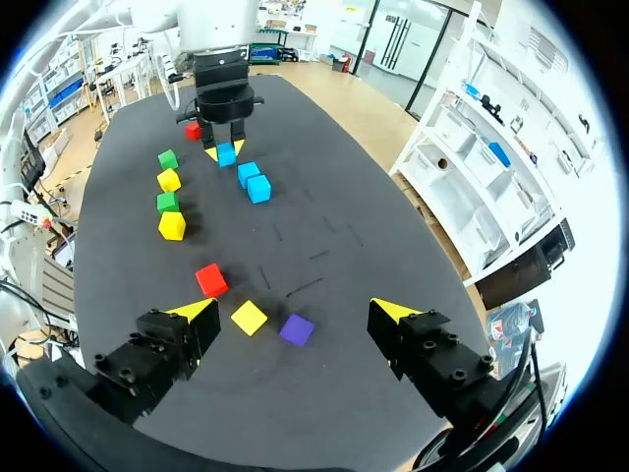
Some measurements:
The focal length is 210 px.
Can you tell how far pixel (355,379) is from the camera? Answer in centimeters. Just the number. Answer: 21.6
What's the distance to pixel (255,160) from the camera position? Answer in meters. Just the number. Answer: 0.384
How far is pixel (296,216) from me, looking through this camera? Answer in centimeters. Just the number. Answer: 33.2
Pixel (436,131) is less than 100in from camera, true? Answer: yep
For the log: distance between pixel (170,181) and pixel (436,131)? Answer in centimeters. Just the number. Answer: 151.3
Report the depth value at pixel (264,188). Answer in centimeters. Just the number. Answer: 31.4
